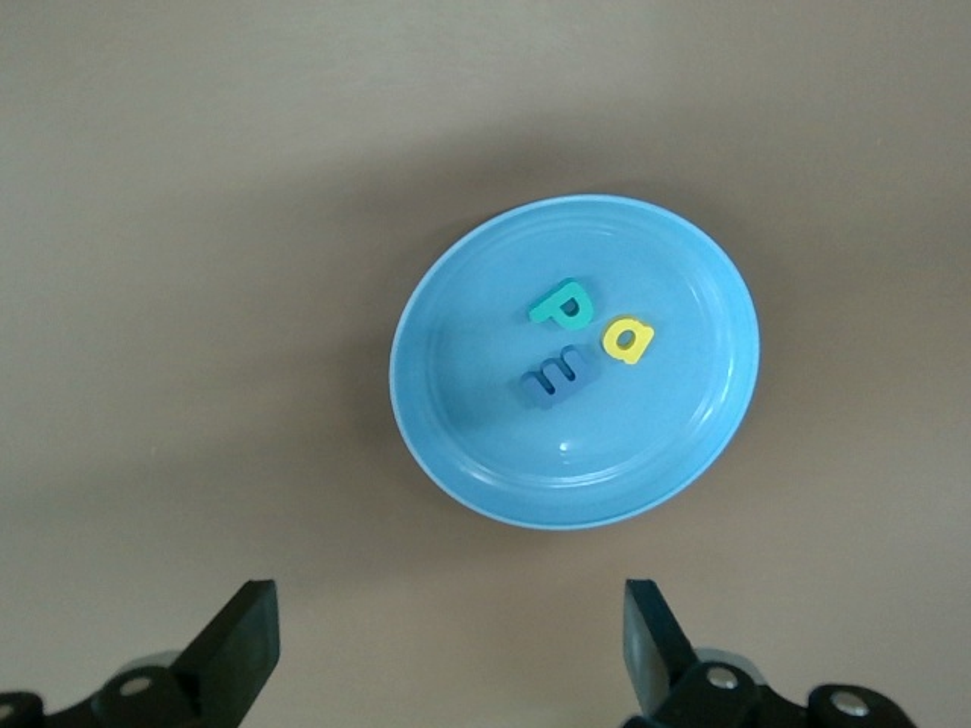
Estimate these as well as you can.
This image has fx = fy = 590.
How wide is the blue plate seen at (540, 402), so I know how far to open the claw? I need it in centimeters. 20 cm
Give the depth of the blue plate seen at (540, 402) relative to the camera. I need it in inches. 13 in
